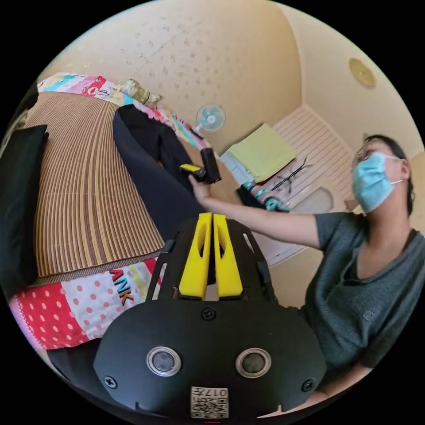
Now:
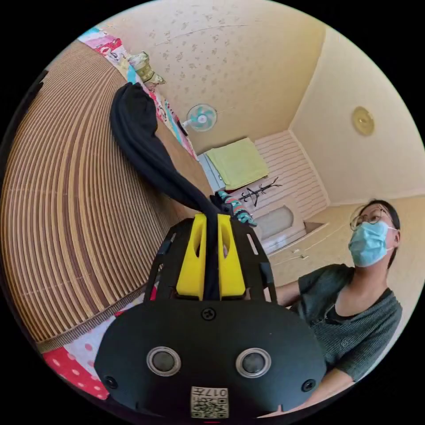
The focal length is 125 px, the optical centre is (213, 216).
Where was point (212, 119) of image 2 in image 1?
[221, 116]
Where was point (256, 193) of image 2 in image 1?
[288, 179]
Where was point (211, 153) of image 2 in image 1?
[233, 150]
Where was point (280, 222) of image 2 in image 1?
[320, 205]
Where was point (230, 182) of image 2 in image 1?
[259, 174]
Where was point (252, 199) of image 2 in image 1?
[285, 187]
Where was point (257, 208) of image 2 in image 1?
[293, 195]
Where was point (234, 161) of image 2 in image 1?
[258, 151]
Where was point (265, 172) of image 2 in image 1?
[293, 155]
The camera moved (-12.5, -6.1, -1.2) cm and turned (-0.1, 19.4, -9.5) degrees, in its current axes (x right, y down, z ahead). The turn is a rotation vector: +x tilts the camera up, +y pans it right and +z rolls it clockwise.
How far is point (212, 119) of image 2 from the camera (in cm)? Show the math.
In image 1: (221, 116)
Lens distortion: too large to triangulate
Depth ≈ 135.6 cm
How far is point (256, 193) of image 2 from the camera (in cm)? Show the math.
In image 1: (288, 179)
Lens distortion: too large to triangulate
Depth ≈ 264.3 cm
